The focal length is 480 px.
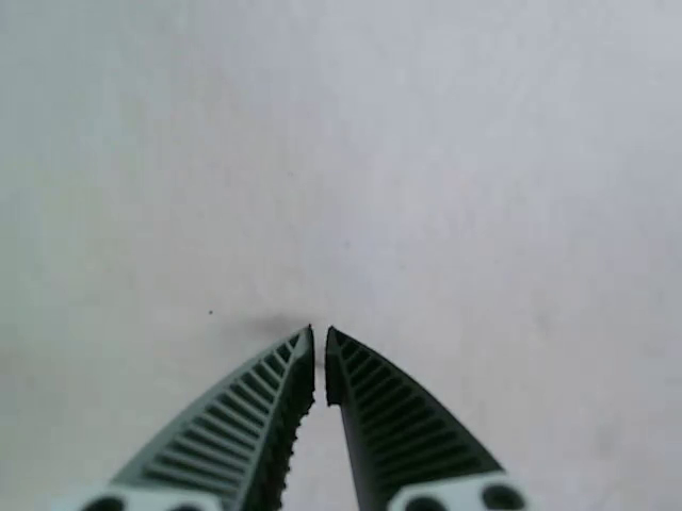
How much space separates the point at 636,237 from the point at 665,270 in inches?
0.52

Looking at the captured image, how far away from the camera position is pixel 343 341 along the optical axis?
0.383ft

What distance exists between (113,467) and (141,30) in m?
0.114

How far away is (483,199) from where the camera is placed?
0.417 ft

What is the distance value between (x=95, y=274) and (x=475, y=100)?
107 mm

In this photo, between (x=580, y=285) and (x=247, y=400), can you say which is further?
(x=580, y=285)

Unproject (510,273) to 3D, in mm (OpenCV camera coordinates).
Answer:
(46, 4, 131)

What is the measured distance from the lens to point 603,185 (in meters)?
0.129

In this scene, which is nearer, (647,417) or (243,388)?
(243,388)

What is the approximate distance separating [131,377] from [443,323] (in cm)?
8.5

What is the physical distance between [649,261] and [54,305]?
0.521 feet

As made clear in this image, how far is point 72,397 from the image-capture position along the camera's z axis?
0.419 feet

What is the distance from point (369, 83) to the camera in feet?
0.396

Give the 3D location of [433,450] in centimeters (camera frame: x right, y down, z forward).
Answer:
(1.6, 3.3, 8.3)

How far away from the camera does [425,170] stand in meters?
0.125

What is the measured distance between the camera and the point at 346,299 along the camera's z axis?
129mm

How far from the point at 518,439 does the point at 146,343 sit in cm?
10.7

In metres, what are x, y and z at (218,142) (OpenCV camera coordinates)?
(-0.031, -0.029, 0.121)

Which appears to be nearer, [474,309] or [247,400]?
[247,400]

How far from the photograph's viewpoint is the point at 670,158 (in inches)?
5.08

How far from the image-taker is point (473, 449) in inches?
3.21
